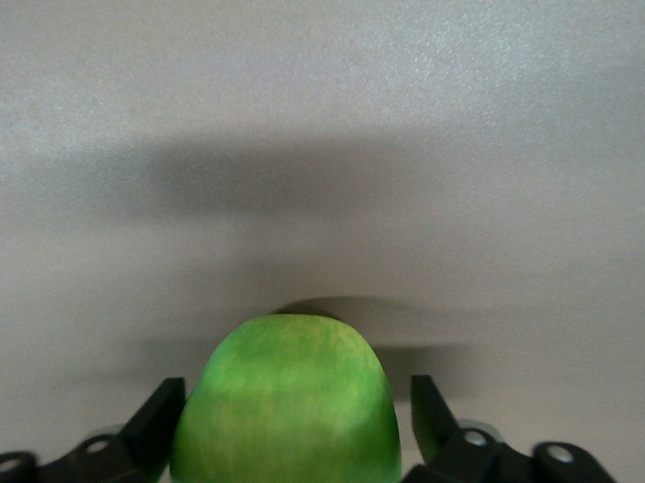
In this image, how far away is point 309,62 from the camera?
0.431ft

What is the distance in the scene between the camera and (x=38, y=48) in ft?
0.45

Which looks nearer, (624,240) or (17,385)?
(624,240)

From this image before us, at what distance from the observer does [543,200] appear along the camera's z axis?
139mm

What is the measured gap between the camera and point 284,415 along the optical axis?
4.23 inches

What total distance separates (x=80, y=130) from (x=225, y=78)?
0.195 ft

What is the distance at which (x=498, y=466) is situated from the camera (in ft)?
0.32

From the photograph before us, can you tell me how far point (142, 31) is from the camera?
0.435 feet

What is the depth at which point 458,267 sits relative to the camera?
14.9cm

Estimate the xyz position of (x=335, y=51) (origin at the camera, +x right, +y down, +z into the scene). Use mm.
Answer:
(3, -64, 130)

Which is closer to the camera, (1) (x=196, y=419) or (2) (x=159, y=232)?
(1) (x=196, y=419)

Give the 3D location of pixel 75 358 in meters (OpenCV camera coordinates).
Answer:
(-0.114, 0.053, 0.177)

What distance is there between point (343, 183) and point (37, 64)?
11.8 cm

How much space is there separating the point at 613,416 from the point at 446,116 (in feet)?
0.48

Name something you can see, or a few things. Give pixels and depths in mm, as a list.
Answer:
- apple [286,398]: 110 mm

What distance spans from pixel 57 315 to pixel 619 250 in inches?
9.05

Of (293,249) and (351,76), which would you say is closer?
(351,76)

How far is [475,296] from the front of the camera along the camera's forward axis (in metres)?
0.15
